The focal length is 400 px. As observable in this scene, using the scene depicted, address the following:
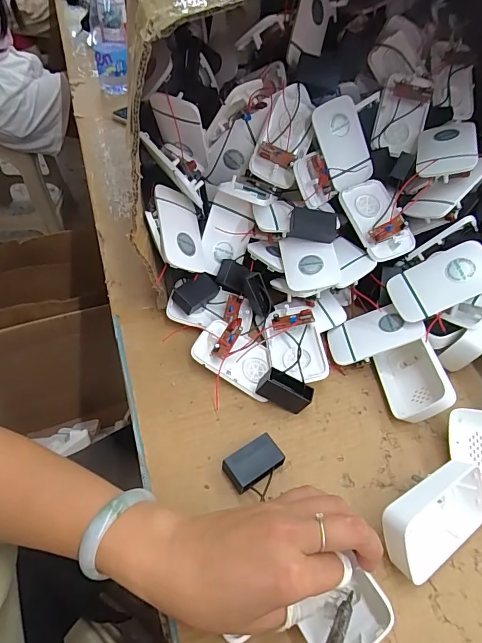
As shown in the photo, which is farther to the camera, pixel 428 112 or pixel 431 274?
pixel 428 112

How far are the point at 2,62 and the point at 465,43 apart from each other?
1334mm

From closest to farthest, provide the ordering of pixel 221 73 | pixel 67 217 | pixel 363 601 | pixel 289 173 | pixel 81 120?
pixel 363 601 → pixel 289 173 → pixel 221 73 → pixel 81 120 → pixel 67 217

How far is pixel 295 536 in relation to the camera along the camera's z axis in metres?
0.232

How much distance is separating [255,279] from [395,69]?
338mm

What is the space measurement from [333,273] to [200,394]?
0.624 ft

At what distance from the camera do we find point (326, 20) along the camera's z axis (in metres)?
0.495

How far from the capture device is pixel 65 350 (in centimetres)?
102.6

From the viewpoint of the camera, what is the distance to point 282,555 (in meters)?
0.225

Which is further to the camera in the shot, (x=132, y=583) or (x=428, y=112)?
(x=428, y=112)

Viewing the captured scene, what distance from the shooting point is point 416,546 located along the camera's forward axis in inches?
12.15

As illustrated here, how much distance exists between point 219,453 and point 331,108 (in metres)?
0.389

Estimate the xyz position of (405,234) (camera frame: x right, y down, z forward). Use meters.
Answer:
(0.182, -0.096, 0.444)

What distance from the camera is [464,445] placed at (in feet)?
1.234

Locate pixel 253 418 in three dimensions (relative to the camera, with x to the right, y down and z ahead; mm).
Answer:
(12, 94, 391)

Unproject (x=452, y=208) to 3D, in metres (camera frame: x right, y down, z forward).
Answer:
(0.228, -0.121, 0.432)

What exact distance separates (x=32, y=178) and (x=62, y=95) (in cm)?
38.5

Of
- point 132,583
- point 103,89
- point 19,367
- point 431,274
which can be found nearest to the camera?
point 132,583

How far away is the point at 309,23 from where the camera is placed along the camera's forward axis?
463 mm

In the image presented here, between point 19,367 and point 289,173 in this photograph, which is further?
point 19,367

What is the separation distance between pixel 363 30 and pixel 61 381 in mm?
1000

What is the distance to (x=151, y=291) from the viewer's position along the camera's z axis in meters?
0.488

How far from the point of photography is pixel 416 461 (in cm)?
37.5
